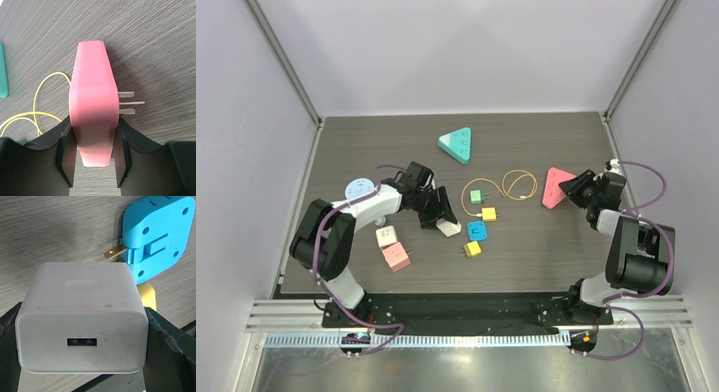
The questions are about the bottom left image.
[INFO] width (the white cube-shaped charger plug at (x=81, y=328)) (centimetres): 4.8
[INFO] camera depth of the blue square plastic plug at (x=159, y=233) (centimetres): 20.2
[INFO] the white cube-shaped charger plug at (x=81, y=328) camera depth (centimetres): 11.0
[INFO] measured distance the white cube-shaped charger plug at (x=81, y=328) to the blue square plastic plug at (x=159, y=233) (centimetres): 11.5
